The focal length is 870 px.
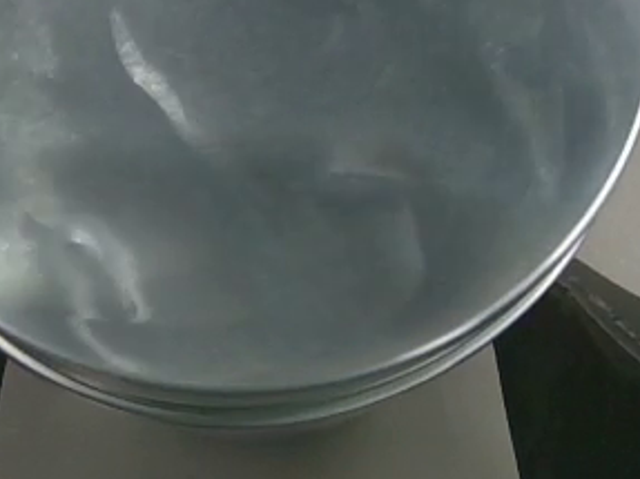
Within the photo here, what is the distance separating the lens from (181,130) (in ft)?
0.256

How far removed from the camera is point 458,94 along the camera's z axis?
80 mm

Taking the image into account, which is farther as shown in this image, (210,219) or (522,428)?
(522,428)

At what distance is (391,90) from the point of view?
80 millimetres

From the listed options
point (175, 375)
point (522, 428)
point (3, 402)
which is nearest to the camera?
point (175, 375)

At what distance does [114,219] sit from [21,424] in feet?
0.368

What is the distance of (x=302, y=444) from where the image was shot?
173 millimetres

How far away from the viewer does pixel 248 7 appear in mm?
81

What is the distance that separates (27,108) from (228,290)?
0.083 feet

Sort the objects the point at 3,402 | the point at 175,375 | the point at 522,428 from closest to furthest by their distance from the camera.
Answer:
the point at 175,375
the point at 522,428
the point at 3,402

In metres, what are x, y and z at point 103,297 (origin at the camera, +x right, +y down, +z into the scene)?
(-0.019, 0.005, 0.075)

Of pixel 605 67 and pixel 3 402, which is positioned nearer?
pixel 605 67

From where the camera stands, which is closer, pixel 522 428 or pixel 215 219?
pixel 215 219

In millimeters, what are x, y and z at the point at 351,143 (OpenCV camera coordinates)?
(3, -9, 78)

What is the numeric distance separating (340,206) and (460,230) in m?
0.011

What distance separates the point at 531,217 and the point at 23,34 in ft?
0.164

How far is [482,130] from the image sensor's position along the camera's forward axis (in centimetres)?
7.9

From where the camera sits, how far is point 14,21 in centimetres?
8.0

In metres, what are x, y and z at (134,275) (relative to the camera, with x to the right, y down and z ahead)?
(-0.016, 0.003, 0.075)

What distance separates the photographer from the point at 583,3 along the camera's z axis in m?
0.082

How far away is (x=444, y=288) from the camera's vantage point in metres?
0.077
